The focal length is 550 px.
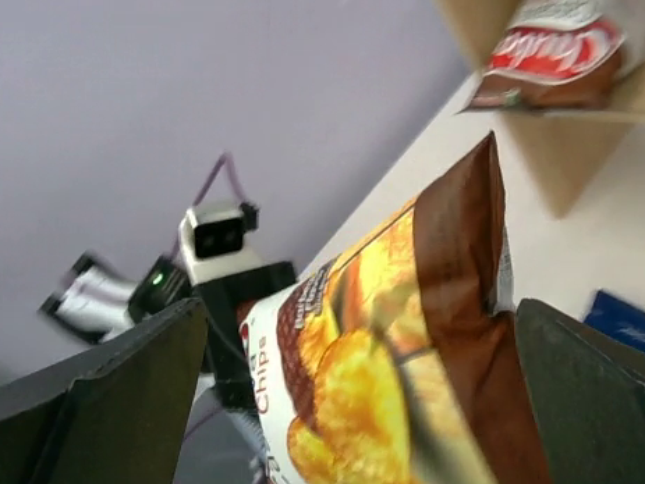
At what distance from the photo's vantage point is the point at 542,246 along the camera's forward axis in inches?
27.85

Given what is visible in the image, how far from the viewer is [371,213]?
0.997m

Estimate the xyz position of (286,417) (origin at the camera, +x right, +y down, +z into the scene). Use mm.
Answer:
(-18, 89, 278)

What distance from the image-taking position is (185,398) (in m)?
0.136

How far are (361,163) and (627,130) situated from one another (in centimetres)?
48.5

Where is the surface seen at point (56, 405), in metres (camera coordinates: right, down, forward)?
(-0.039, 0.024, 0.083)

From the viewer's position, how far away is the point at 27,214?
805mm

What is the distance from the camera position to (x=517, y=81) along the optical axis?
51.9 centimetres

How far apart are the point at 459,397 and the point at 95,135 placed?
2.491 ft

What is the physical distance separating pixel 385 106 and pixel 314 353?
875mm

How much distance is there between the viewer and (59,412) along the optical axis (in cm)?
8.3

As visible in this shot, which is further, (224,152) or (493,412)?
(224,152)

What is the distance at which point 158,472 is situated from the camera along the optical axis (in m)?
0.119

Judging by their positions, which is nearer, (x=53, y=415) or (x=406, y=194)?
(x=53, y=415)

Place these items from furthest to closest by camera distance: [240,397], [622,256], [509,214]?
[509,214] > [622,256] > [240,397]

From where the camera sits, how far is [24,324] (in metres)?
0.841

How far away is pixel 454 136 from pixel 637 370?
944 millimetres

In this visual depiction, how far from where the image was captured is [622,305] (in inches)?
22.09

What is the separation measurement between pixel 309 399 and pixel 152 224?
699 millimetres

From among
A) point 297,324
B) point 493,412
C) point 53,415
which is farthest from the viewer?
point 297,324

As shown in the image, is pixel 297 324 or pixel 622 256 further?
pixel 622 256

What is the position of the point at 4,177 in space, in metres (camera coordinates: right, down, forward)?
(-0.435, -0.089, 0.780)

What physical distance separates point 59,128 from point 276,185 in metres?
0.353
